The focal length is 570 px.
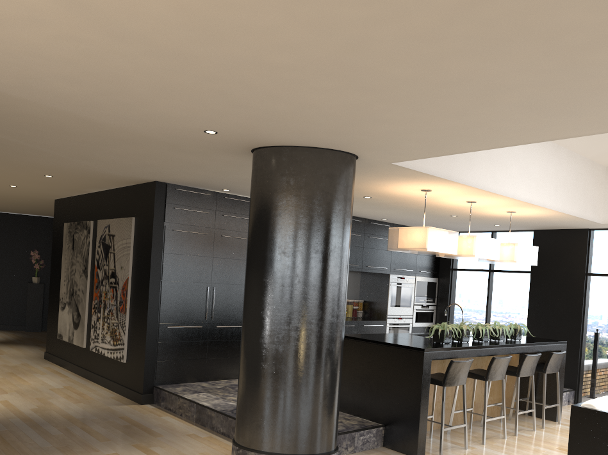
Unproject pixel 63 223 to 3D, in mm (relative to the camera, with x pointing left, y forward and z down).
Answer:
(3928, 9349, -55)

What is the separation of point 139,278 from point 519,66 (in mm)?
5487

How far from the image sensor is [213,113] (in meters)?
3.92

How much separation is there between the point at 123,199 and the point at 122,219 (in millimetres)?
301

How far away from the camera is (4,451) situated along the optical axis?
4.74 m

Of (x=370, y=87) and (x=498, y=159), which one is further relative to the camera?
(x=498, y=159)

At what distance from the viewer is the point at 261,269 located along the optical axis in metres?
4.67

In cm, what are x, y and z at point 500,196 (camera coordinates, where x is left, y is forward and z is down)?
(-219, 638, -35)

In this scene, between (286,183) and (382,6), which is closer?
(382,6)

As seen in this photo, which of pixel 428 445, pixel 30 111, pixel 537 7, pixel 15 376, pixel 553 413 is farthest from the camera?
pixel 15 376

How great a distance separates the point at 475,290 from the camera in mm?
10193

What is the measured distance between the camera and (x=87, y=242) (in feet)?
27.6

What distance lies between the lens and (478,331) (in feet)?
21.4

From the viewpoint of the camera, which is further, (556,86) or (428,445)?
(428,445)

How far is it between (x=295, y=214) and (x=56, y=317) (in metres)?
6.32

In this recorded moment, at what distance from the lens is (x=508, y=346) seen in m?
6.38

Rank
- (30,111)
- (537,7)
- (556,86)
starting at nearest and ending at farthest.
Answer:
(537,7), (556,86), (30,111)

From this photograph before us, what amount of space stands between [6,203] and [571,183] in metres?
9.89

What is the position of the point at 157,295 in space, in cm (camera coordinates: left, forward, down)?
(180, 692, 84)

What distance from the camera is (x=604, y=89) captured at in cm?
297

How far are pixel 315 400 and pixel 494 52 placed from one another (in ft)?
9.84

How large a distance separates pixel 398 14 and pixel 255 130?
2076 mm

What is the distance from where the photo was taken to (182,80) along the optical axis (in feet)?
10.8
